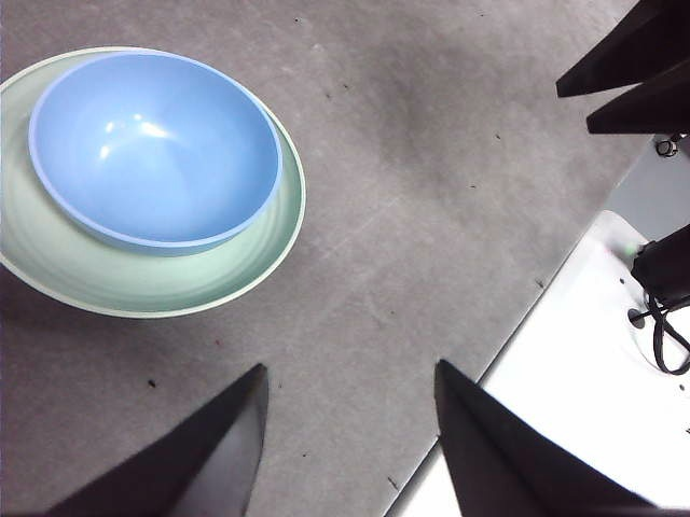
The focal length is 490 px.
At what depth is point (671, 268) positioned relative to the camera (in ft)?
1.53

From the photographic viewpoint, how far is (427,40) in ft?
1.72

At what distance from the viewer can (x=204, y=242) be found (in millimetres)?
296

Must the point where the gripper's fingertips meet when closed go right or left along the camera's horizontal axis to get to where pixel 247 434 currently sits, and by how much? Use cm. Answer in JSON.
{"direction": "left", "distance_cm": 2.3}

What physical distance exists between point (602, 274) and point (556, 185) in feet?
0.33

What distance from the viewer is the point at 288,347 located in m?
0.32

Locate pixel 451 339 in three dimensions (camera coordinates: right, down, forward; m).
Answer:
(0.075, 0.062, 0.374)

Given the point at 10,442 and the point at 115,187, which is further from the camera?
the point at 115,187

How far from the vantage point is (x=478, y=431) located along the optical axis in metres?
0.09

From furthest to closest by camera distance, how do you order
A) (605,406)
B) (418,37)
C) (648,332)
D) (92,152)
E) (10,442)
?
1. (418,37)
2. (648,332)
3. (605,406)
4. (92,152)
5. (10,442)

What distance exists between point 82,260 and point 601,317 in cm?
41.7

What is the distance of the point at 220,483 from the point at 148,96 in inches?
12.07

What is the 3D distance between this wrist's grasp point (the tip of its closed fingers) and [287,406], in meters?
0.20

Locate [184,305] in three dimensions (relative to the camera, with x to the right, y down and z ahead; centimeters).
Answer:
(-10.3, 2.8, 30.1)

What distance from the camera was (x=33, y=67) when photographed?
1.044 feet

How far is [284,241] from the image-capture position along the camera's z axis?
0.33 meters

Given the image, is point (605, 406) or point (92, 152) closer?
point (92, 152)

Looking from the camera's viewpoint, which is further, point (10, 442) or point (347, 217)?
point (347, 217)

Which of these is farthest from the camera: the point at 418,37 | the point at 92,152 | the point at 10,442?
the point at 418,37

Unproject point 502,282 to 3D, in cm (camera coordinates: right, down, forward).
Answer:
(12.8, 2.0, 41.9)

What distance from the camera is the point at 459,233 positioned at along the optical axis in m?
0.42

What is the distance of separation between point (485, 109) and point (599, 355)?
10.52 inches

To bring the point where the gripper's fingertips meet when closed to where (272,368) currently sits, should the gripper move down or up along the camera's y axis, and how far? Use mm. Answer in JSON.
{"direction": "down", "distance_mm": 41}

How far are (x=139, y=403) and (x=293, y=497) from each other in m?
0.10

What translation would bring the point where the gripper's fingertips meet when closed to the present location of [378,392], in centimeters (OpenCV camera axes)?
(1.7, 6.2, 21.1)

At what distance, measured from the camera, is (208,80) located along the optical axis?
0.33 m

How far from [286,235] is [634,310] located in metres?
0.34
